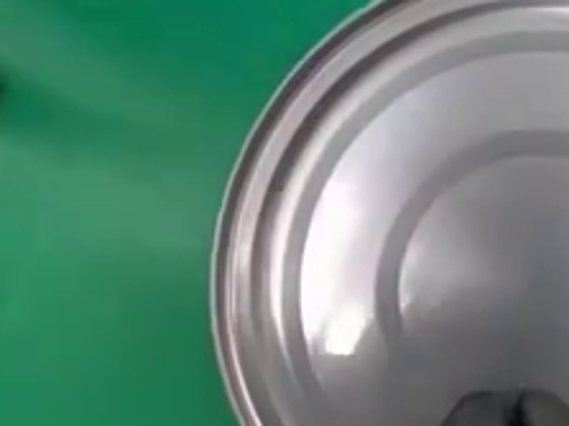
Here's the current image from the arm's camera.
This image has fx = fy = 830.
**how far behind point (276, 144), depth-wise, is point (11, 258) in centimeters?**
It's 2.1 cm deeper.

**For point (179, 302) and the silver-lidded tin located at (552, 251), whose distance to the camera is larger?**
Point (179, 302), it's more distant.

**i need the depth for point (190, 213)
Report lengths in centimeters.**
Close to 14.4 cm.

